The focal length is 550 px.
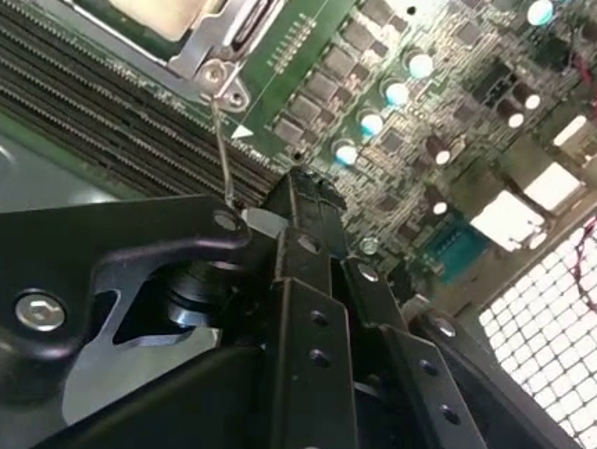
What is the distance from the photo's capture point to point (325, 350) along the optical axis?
3.32 inches

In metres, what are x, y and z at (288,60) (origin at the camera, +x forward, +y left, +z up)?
(0.197, 0.004, 0.058)

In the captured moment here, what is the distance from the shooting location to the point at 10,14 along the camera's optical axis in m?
0.18

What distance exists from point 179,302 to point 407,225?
0.484 feet

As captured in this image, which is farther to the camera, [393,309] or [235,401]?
[393,309]

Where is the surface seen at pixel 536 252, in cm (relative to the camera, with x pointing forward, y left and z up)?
(20.4, -8.6, -1.0)

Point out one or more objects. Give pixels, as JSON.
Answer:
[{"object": "thin wire locking lever", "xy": [224, 153]}]

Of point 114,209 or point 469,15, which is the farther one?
point 469,15

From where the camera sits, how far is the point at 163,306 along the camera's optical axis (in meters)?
0.10

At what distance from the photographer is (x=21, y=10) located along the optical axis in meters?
0.18

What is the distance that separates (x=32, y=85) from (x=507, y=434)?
0.617 feet

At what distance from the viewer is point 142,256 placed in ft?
0.30

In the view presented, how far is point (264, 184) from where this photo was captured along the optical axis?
221 mm

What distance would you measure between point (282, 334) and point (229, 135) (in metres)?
0.14

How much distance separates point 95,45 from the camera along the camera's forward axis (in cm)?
19.0

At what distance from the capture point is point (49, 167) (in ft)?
0.69

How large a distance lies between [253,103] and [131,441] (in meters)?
0.16

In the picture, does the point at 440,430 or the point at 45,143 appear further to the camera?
the point at 45,143
